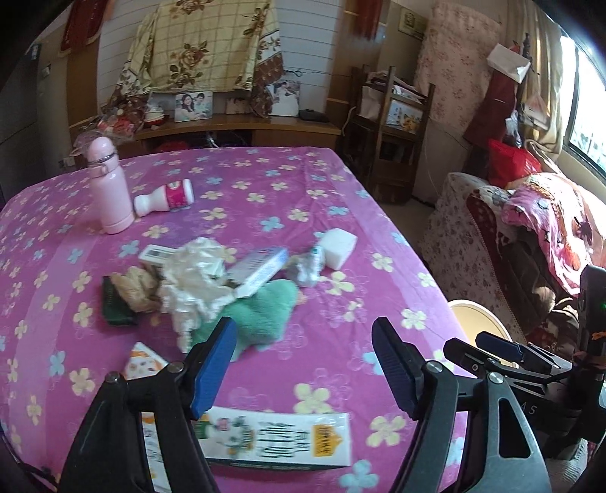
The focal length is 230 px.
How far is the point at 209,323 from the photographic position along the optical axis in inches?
7.40

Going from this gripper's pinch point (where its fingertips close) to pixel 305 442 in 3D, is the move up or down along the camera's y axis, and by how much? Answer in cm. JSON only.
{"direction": "down", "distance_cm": 9.7}

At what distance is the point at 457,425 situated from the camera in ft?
0.55

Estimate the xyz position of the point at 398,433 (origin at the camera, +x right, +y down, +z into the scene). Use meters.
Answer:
(0.094, 0.169, 0.167)

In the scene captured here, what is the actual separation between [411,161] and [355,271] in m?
1.41

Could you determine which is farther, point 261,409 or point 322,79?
point 322,79

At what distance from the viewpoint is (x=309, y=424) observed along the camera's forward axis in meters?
0.14

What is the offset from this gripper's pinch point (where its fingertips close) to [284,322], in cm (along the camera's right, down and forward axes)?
(-1.6, 2.4, 8.3)

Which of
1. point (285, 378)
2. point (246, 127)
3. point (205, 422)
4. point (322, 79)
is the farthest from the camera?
point (322, 79)

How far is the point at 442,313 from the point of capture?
28.8 centimetres

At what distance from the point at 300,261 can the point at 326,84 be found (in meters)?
1.64

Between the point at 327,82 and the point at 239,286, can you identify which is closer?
the point at 239,286

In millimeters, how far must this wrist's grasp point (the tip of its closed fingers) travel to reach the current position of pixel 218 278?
99

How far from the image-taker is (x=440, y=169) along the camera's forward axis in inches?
53.92

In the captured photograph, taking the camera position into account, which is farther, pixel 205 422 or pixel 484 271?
pixel 484 271

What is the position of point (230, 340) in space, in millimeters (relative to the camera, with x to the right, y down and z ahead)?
(-36, 39, 106)

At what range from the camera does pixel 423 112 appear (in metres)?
1.15

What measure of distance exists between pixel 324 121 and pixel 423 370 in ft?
5.54

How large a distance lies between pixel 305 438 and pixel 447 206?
100.6 cm

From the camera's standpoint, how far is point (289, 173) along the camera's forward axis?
0.54m

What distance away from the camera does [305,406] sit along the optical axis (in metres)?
0.18

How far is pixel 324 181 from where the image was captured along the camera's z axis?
536mm

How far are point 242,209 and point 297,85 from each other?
144.5cm

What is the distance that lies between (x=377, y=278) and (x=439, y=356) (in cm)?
14.2

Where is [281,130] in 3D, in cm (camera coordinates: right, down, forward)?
(-12.8, -78.0, 124.2)

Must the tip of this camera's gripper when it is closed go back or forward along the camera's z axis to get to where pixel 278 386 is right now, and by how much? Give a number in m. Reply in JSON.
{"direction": "forward", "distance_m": 0.066}

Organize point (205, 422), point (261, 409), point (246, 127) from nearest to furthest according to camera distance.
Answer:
point (205, 422)
point (261, 409)
point (246, 127)
